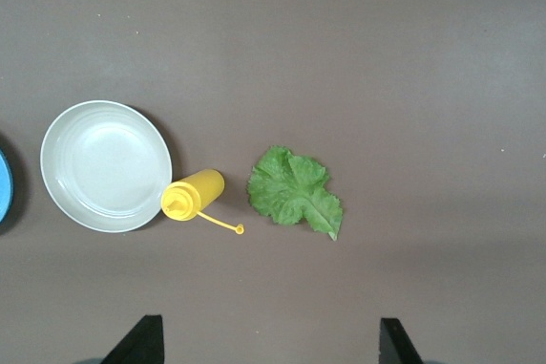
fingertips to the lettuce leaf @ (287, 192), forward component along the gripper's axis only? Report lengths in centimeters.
Approx. 40.3 centimeters.
